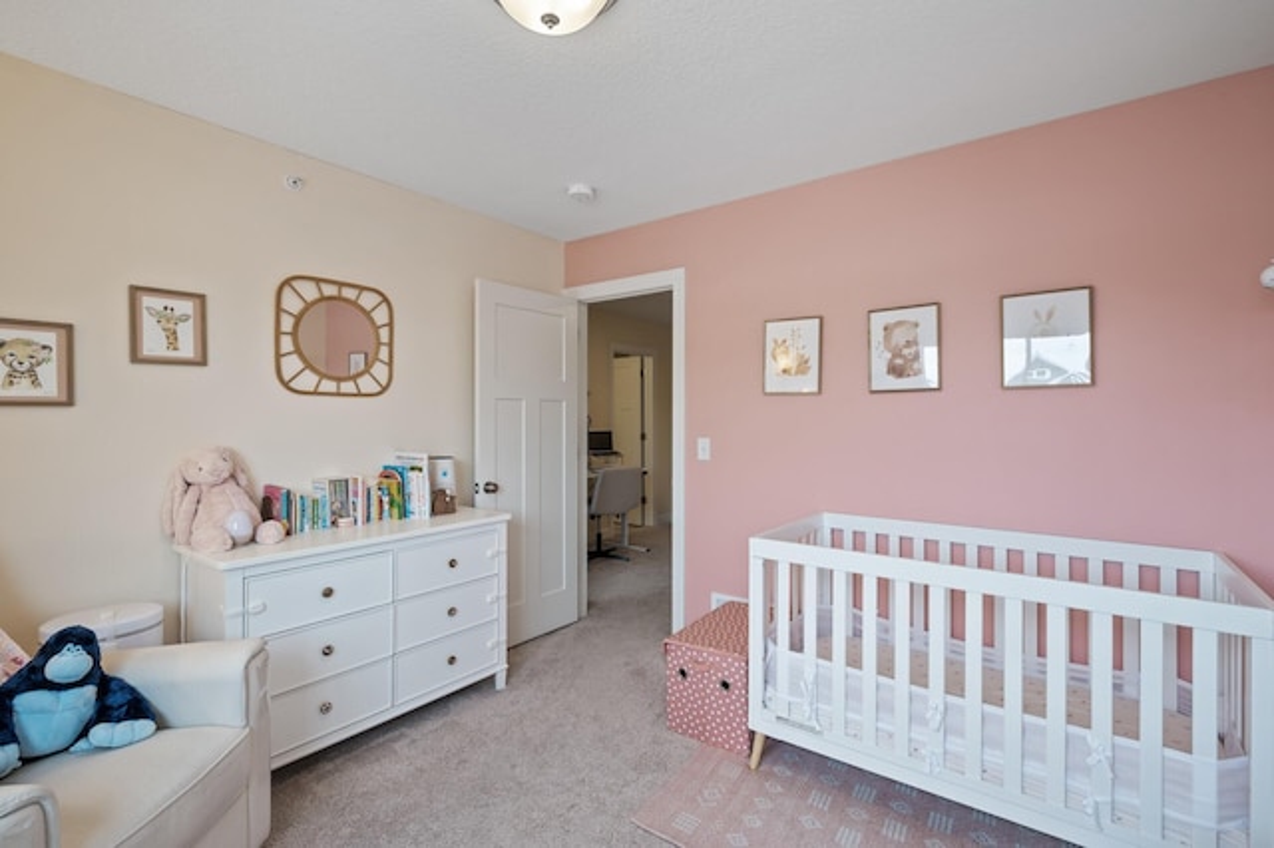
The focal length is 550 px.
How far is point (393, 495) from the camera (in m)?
2.484
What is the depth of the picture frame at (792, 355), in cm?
268.9
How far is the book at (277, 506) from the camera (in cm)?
217.2
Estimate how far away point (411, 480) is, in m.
2.535
